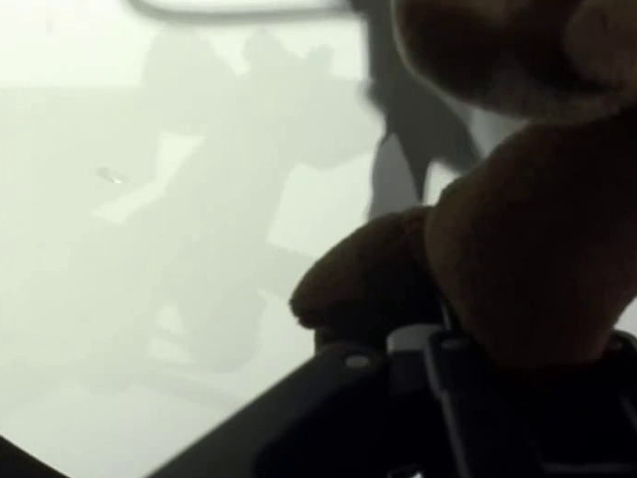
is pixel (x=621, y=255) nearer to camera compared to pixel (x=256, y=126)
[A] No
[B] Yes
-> B
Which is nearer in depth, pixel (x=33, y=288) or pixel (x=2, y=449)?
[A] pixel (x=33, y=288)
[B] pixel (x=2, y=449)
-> A
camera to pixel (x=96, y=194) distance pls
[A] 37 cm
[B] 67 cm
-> A
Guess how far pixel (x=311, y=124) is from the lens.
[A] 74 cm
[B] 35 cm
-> B
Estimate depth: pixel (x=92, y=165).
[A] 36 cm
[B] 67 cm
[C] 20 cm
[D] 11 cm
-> A
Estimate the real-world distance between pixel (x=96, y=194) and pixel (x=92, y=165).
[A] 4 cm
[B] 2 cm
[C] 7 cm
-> B
